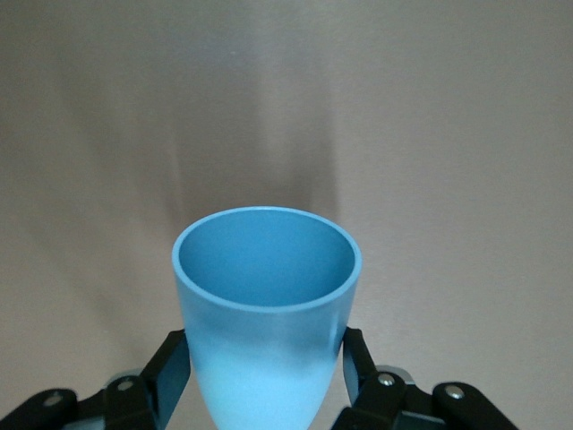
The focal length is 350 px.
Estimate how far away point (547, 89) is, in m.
0.196
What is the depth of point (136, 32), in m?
0.189
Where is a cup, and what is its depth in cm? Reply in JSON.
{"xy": [267, 273], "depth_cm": 18.8}
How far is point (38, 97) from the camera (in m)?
0.194
